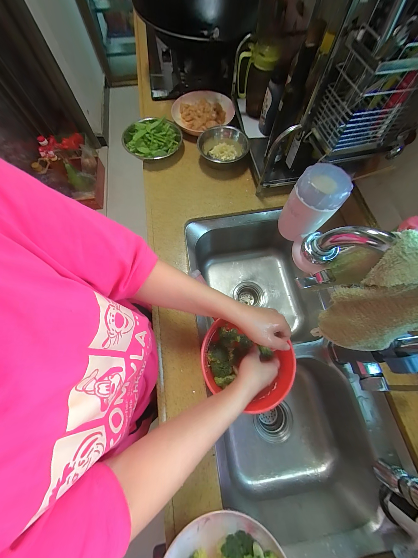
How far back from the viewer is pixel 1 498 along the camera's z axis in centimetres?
12.4

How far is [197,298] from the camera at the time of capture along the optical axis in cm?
30.0

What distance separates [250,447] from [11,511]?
0.550m

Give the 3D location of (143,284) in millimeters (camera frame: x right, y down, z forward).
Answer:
(-97, 8, 292)

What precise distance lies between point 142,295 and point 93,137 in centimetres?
196.9

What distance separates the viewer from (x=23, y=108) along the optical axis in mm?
1278

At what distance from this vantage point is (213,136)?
2.052ft

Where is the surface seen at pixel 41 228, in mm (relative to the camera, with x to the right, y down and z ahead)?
(-143, -43, 168)

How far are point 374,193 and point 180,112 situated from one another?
650 millimetres

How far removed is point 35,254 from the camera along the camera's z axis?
162 mm

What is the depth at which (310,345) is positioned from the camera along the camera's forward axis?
1.542 ft

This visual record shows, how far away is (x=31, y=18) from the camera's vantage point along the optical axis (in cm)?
106.8

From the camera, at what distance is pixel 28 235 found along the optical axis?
158mm

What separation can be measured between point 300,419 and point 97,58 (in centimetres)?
294.0

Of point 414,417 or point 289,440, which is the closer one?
point 414,417

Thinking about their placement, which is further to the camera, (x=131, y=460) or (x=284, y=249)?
(x=284, y=249)

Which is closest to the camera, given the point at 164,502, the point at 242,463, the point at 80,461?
the point at 80,461

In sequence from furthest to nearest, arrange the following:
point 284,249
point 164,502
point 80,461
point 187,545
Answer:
1. point 284,249
2. point 187,545
3. point 164,502
4. point 80,461

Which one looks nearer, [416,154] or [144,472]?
[144,472]

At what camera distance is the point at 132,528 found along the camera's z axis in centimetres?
19.1

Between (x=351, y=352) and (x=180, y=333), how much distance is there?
37.1 cm

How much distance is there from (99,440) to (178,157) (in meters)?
0.702

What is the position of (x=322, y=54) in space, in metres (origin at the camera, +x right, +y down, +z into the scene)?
(0.219, -0.435, 0.381)
